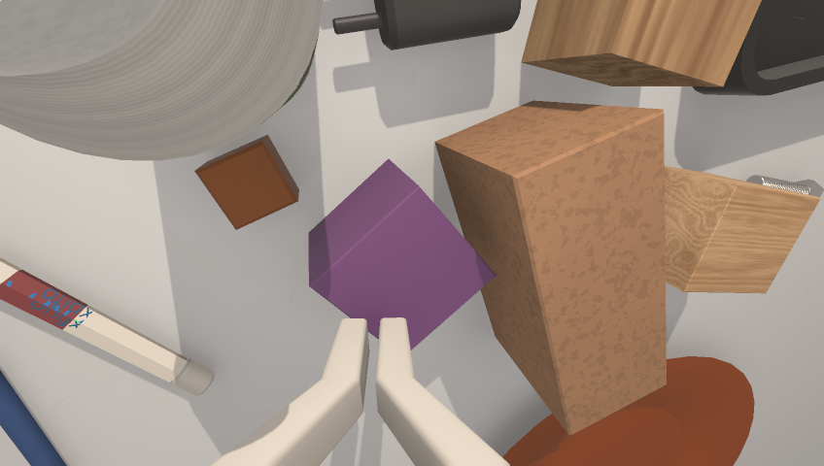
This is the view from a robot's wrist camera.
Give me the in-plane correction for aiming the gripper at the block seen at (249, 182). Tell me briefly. Correction is 3.9cm left and 4.0cm up.
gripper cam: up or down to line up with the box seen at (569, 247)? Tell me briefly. Up, toward the box seen at (569, 247).
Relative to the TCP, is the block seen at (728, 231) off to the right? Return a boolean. true
